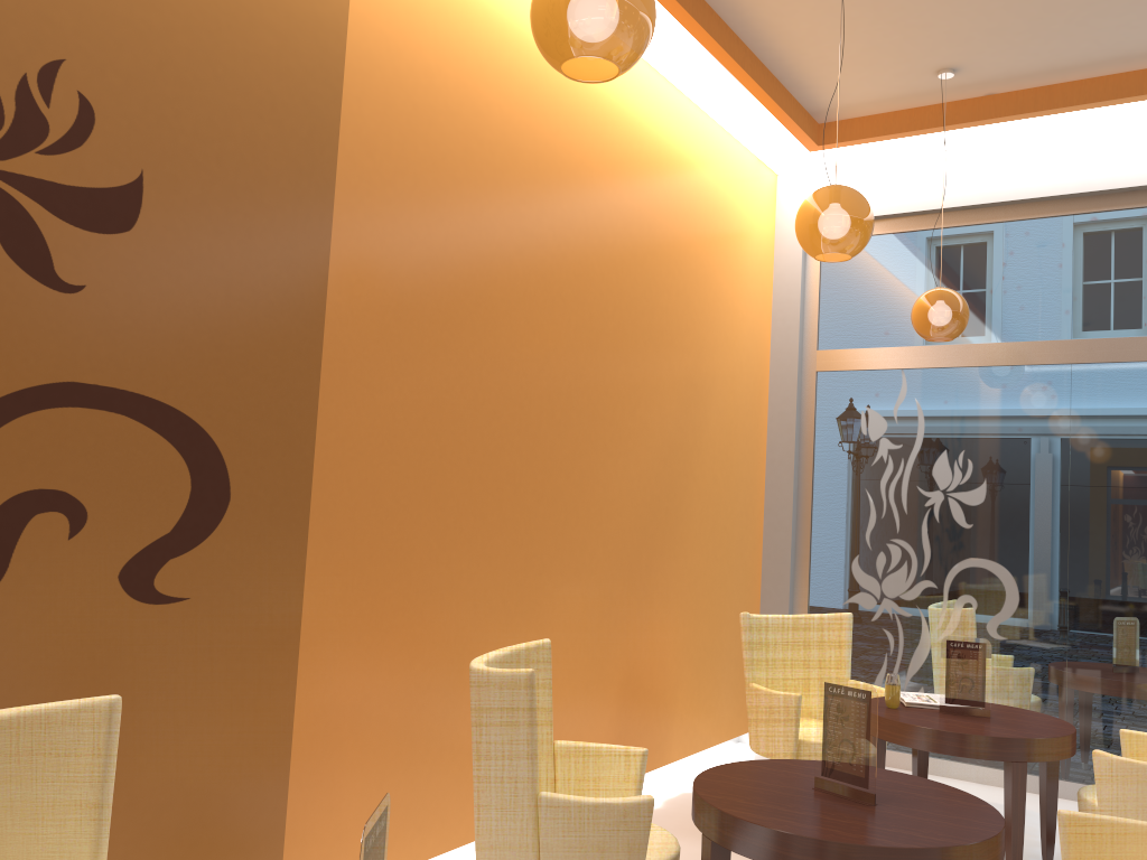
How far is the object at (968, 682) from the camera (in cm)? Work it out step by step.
Edges: (969, 641), (967, 714)
Actual size: about 31.8 cm
Apparent size = sqrt((969 - 967)^2 + (714 - 641)^2) = 73 px
Focal length: about 990 px
Distance = focal length * actual size / apparent size = 990 * 31.8 / 73 = 431.3 cm
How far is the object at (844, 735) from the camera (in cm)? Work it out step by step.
Edges: (857, 688), (846, 797)
Actual size: about 32.4 cm
Apparent size = sqrt((857 - 846)^2 + (797 - 688)^2) = 110 px
Distance = focal length * actual size / apparent size = 990 * 32.4 / 110 = 291.6 cm
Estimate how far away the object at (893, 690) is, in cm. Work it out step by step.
Edges: (892, 672), (892, 708)
Actual size: about 15.9 cm
Apparent size = 708 - 672 = 36 px
Distance = focal length * actual size / apparent size = 990 * 15.9 / 36 = 437.2 cm
